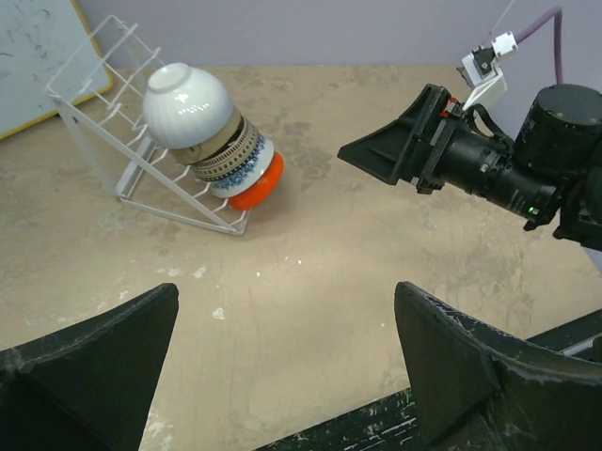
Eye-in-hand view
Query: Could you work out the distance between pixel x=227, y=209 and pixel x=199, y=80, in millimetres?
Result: 220 mm.
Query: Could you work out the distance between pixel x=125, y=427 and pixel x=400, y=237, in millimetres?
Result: 610 mm.
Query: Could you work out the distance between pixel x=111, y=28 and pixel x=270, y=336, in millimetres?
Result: 608 mm.
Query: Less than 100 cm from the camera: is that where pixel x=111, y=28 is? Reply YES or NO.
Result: YES.
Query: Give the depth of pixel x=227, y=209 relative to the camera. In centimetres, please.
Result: 60.9 cm.
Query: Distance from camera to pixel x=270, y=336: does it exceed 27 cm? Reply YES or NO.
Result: YES.
